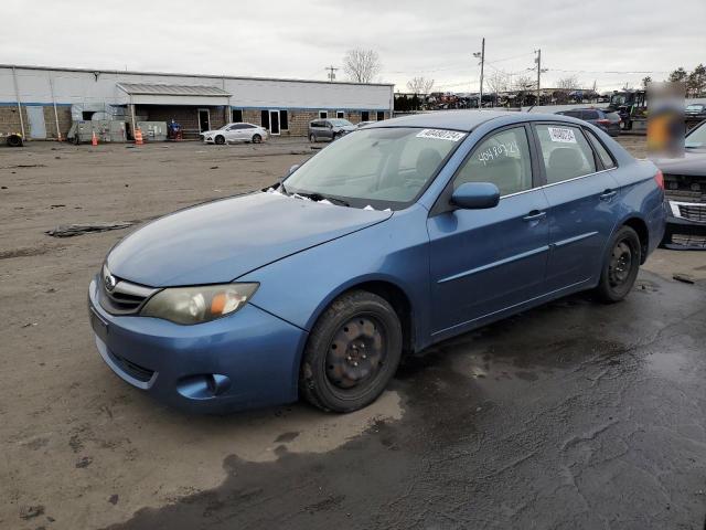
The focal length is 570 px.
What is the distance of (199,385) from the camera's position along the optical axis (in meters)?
2.80

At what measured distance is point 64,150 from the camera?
29766 mm

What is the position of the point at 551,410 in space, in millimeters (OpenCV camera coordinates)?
(1157, 848, 3344)

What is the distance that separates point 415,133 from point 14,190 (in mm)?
12042

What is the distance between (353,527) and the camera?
2402 millimetres

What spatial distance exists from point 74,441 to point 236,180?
41.1ft

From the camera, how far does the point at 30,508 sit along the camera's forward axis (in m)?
2.50

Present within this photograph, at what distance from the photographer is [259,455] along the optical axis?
2900 mm

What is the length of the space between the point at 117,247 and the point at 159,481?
61.1 inches

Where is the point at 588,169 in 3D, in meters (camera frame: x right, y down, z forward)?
(1.92, -0.78, 4.67)

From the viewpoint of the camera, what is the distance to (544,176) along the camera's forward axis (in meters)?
4.25

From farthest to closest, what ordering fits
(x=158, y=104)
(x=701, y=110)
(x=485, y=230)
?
1. (x=158, y=104)
2. (x=701, y=110)
3. (x=485, y=230)

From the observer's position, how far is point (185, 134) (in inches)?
1839

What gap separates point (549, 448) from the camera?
296cm

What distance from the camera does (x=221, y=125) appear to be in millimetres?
48031

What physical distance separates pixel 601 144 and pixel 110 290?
4.06m

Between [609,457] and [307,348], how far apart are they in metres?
1.63

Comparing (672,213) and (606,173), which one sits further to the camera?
(672,213)

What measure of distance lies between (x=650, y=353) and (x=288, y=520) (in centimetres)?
299

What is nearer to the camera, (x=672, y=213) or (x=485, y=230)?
(x=485, y=230)

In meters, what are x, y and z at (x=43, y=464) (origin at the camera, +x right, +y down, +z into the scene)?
(-1.51, 0.97, 2.79)

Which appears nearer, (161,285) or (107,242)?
(161,285)

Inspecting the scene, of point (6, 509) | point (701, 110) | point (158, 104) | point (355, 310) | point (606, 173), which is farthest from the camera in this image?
point (158, 104)
